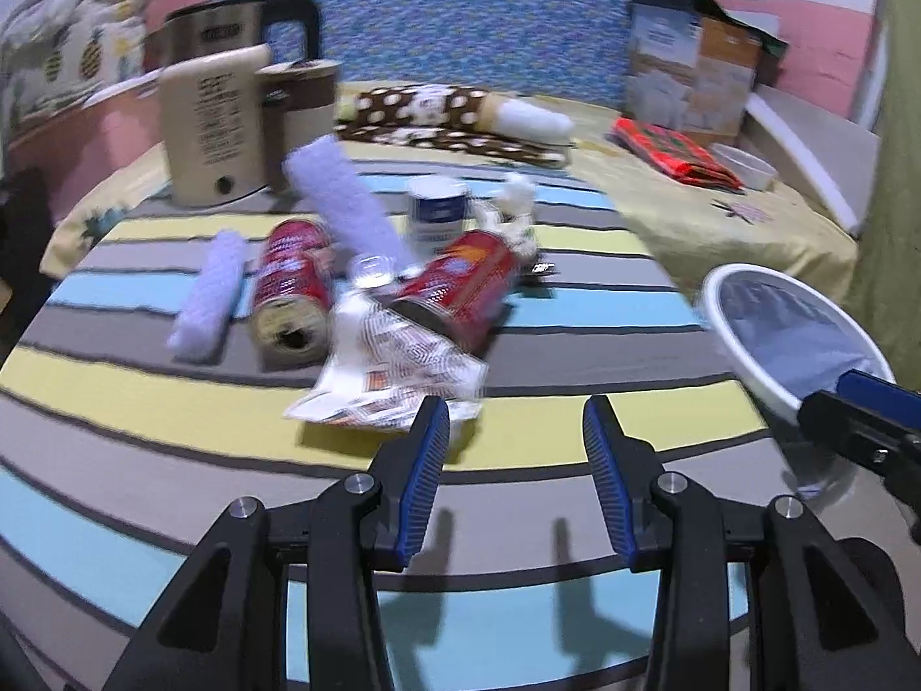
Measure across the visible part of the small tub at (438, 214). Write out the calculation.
Real size: about 4.1 cm
Edge pixels: (408, 217), (466, 216)
Size in pixels = sqrt((466 - 408)^2 + (217 - 216)^2) = 58 px
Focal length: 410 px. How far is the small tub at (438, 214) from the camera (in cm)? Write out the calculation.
Distance = focal length * real size / size in pixels = 410 * 4.1 / 58 = 29.0 cm
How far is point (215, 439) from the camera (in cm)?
15.0
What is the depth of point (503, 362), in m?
0.236
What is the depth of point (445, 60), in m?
1.245
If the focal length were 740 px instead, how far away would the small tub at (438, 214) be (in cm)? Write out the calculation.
Distance = focal length * real size / size in pixels = 740 * 4.1 / 58 = 52.3 cm
